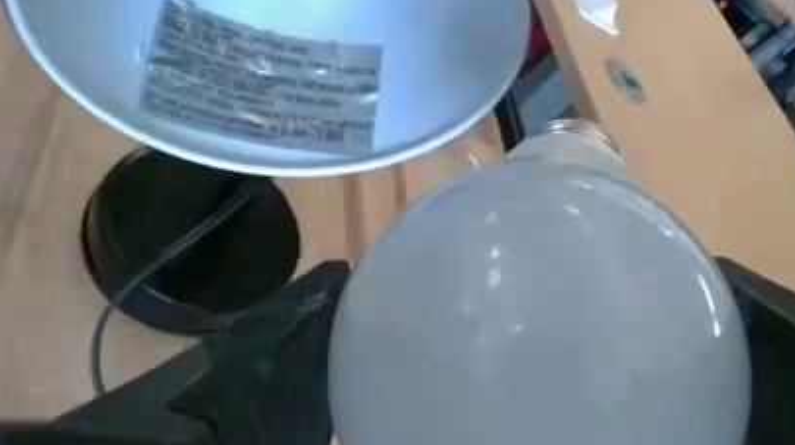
how far the white frosted lightbulb at (527, 355) from gripper fingers
No need to be exact.
=> Around 29 mm
